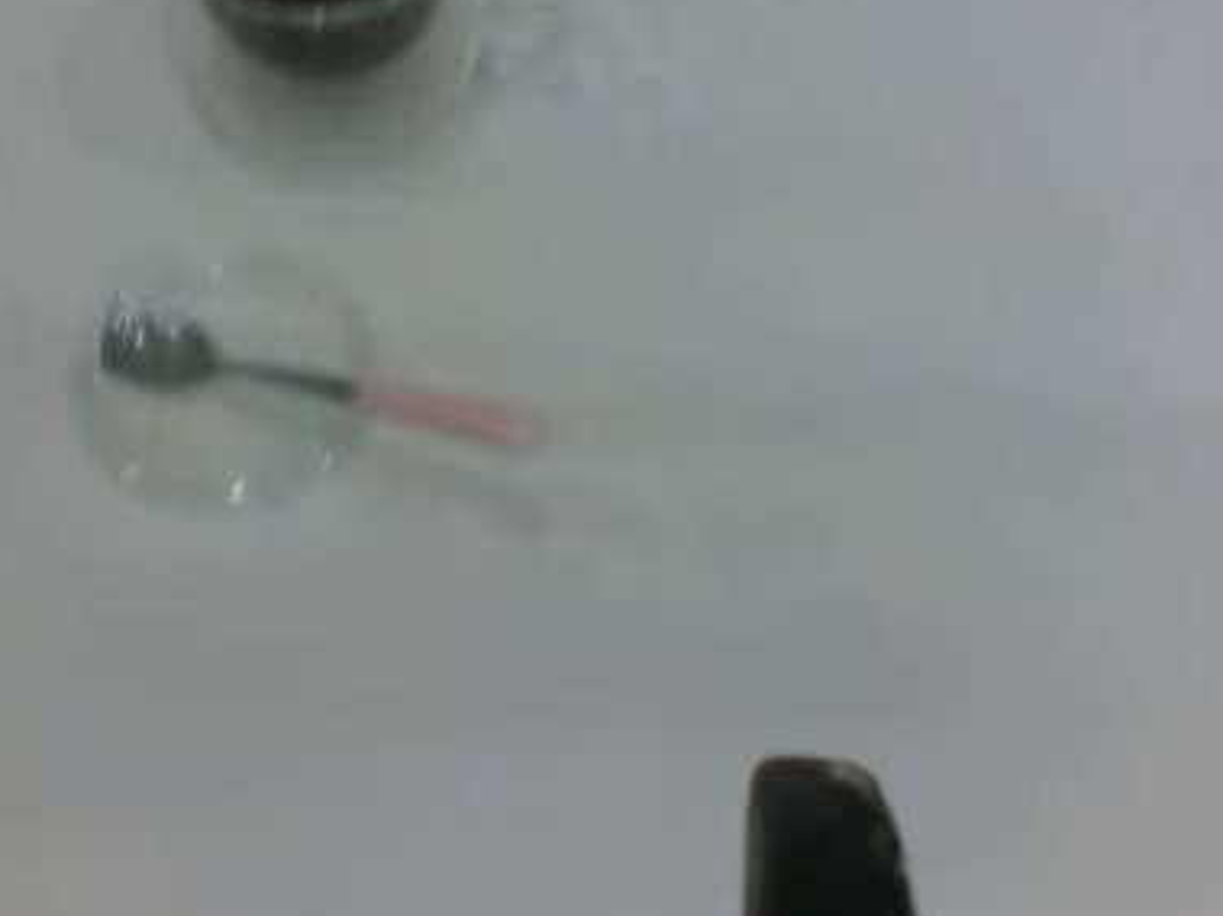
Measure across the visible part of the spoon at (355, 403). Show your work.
Actual size: about 12.7 cm
Edge pixels: (100, 330), (519, 451)
Apparent size = sqrt((519 - 100)^2 + (451 - 330)^2) = 436 px
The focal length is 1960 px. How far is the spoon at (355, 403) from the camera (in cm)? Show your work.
Depth = focal length * actual size / apparent size = 1960 * 12.7 / 436 = 57.1 cm
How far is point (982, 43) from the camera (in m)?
0.637
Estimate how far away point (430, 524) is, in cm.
54.0
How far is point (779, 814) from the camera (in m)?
0.116
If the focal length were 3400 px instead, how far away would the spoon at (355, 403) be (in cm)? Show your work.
Depth = focal length * actual size / apparent size = 3400 * 12.7 / 436 = 99.0 cm
